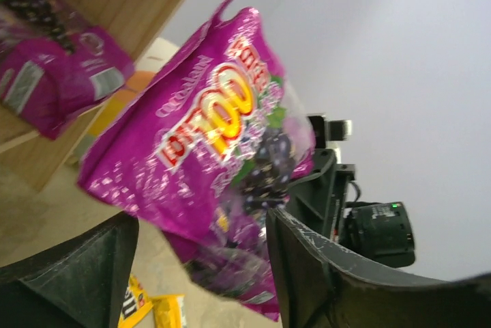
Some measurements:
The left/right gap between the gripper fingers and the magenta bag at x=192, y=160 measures 0.003 m to the left.
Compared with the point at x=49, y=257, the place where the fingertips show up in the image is higher.
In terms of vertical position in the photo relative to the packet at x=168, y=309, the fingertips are further up.
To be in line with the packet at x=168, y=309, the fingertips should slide 0.071 m to the left.
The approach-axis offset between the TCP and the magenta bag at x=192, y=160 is 0.008 m.
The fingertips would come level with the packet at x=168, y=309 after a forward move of 0.065 m.
